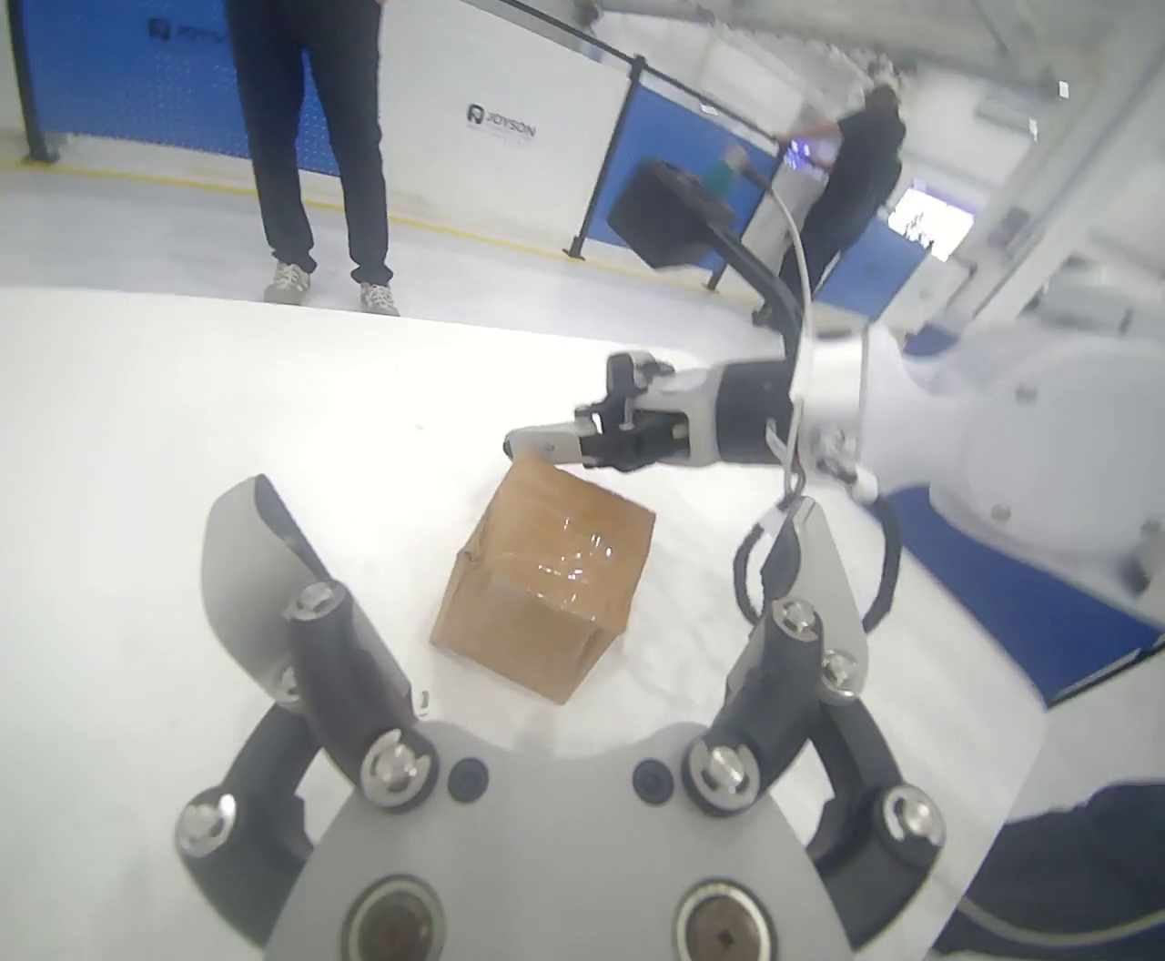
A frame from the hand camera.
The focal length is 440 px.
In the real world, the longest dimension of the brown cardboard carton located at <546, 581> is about 10.7 cm.
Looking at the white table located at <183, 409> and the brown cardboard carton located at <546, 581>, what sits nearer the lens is the brown cardboard carton.
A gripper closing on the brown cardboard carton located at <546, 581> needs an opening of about 7.4 cm.
